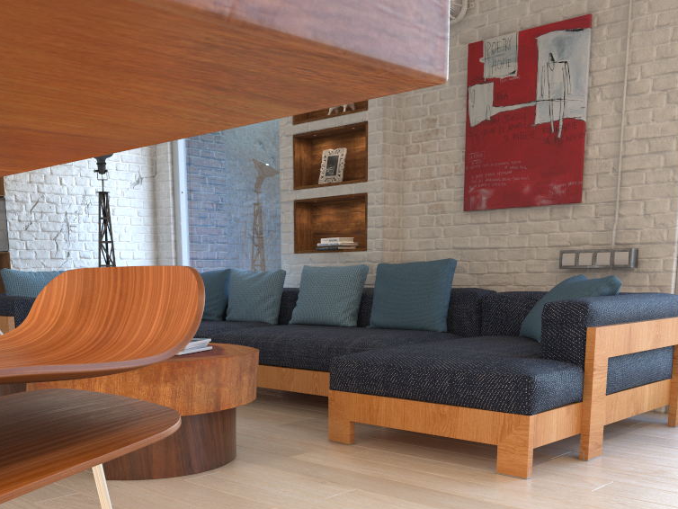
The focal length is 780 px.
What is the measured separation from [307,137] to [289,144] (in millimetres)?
131

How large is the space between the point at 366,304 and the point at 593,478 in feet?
7.53

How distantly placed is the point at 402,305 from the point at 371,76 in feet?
13.7

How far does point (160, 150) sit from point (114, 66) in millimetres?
7001

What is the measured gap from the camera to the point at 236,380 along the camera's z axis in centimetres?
298

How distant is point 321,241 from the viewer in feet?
18.4

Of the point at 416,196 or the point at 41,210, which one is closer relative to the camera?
the point at 416,196

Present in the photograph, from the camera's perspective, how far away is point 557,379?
2951mm

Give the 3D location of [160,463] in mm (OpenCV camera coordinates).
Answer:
(-665, 765, 2813)

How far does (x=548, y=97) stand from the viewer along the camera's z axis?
15.3ft

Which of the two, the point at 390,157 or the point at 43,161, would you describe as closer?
the point at 43,161

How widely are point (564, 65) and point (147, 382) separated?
9.87ft

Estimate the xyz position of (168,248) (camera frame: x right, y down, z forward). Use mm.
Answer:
(-1519, -53, 7097)

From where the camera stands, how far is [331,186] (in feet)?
18.2

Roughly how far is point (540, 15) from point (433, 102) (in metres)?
0.78

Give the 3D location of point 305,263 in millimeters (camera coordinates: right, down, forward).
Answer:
(-241, 64, 5706)

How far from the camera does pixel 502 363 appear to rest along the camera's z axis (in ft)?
9.89

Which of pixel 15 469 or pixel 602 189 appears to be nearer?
pixel 15 469

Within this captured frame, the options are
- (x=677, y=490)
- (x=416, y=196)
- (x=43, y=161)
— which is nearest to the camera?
(x=43, y=161)

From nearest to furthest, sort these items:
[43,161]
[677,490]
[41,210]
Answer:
[43,161]
[677,490]
[41,210]

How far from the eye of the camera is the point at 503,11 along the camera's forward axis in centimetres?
491

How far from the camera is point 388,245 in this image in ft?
17.3

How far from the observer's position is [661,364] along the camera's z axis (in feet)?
12.0
